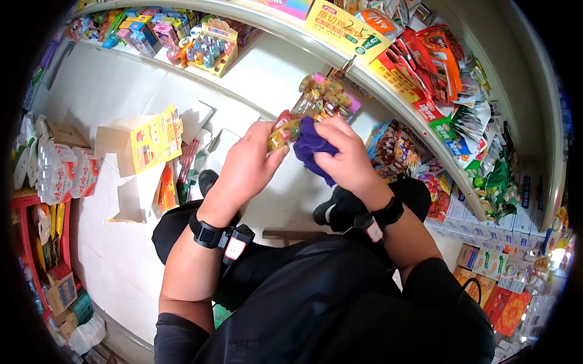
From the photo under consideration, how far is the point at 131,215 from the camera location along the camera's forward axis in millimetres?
563

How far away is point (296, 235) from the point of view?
0.853 m

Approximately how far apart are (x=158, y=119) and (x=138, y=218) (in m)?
0.438

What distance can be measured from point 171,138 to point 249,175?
585 millimetres

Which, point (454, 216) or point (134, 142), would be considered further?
point (454, 216)

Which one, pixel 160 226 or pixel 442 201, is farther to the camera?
pixel 442 201

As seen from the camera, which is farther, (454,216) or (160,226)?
(454,216)

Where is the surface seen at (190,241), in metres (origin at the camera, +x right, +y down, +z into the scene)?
(-0.162, 0.087, 0.246)

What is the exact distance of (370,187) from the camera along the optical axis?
0.918 feet

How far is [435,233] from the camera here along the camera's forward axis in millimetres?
1151

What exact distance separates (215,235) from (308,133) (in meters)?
0.204

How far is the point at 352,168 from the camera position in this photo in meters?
0.272

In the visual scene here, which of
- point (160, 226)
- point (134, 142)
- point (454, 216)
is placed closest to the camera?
point (160, 226)

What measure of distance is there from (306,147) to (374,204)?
0.469ft

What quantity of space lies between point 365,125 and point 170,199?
918mm

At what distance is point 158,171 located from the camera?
2.027ft

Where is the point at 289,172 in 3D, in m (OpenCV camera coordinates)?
(-0.030, -0.060, 0.856)

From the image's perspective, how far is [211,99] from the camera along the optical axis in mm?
770

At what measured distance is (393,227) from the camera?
300mm

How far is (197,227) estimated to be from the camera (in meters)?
0.242

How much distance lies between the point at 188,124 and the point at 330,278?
31.62 inches

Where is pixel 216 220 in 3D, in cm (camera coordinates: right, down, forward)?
(-11.3, 5.0, 24.6)

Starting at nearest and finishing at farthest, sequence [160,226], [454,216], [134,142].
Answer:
1. [160,226]
2. [134,142]
3. [454,216]
